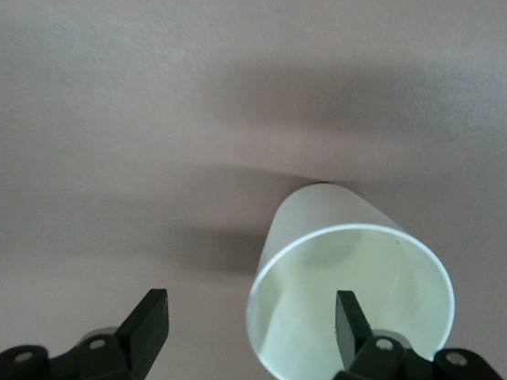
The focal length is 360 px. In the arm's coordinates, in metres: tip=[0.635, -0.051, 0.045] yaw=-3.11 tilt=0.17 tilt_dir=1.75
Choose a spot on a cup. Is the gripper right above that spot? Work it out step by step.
Cup: pixel (330, 243)
Where the gripper would land: (253, 261)
Gap right in the image ≈ 0.046 m
Gap up in the image ≈ 0.011 m
Image right, in the arm's axes = (cos(yaw), sin(yaw)) = (cos(-3.11), sin(-3.11)) = (-1.000, -0.032)
Image up, in the arm's axes = (-sin(yaw), cos(yaw)) = (0.032, -1.000)
Move = gap right * image right + gap up * image up = 0.046 * (-1.000, -0.032) + 0.011 * (0.032, -1.000) = (-0.046, -0.012) m
Target = tip + move = (0.635, -0.051) + (-0.046, -0.012) = (0.589, -0.063) m
Length of the move = sqrt((-0.046)^2 + (-0.012)^2) = 0.048 m
Lined up (within 0.02 m)? 0.048 >= 0.02, so no
